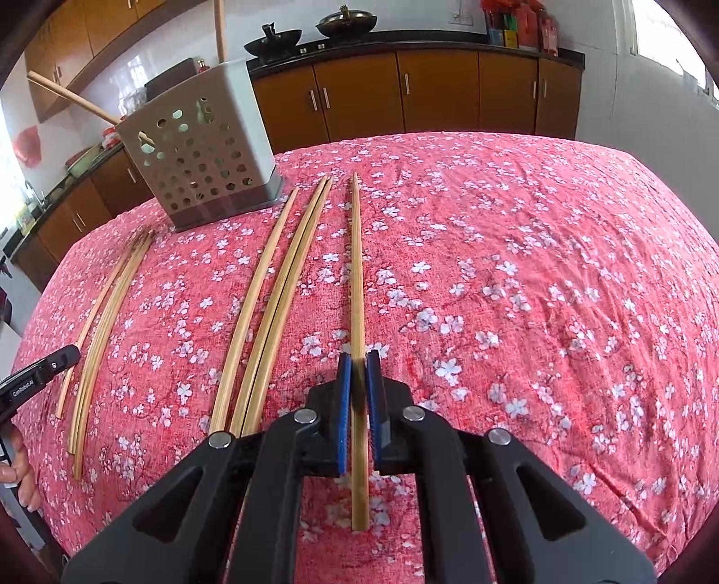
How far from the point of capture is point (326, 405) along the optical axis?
0.087 meters

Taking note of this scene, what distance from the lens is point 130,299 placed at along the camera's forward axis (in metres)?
0.197

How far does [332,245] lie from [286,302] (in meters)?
0.056

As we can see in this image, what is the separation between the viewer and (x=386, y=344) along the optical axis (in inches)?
5.40

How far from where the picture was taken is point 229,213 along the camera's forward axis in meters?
0.246

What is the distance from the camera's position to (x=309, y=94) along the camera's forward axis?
1.029m

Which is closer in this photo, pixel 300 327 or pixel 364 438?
pixel 364 438

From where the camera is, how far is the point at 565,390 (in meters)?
0.100

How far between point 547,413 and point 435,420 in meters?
0.070

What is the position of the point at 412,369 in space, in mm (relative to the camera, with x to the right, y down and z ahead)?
(25, 37, 126)

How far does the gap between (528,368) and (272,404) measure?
127 millimetres

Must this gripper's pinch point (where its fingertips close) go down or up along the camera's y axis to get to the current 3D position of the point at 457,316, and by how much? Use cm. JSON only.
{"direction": "up", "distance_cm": 2.4}

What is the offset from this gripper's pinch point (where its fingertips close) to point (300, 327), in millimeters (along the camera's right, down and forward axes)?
(-33, -17, 22)

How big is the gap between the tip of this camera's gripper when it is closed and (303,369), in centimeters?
3.0

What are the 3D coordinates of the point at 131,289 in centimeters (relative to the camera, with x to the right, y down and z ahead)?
(-22.6, -0.2, 20.7)

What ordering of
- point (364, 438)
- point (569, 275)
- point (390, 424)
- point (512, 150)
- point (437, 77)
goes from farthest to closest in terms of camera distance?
point (437, 77)
point (512, 150)
point (569, 275)
point (364, 438)
point (390, 424)

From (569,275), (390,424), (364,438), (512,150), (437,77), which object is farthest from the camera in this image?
(437,77)

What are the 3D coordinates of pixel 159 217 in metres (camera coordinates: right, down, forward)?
(-0.272, -0.102, 0.296)

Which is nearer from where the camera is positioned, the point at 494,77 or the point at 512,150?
the point at 512,150

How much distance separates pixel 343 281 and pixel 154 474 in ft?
0.552

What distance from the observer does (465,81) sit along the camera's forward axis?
998 millimetres

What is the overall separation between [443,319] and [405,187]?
14.2 cm

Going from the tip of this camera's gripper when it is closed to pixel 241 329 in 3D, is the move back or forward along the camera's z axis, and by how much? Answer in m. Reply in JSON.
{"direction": "forward", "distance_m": 0.022}

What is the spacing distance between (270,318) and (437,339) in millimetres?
93

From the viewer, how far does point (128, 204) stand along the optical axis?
4.065 ft

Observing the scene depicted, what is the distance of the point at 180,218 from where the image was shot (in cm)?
24.4

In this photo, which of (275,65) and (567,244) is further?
(275,65)
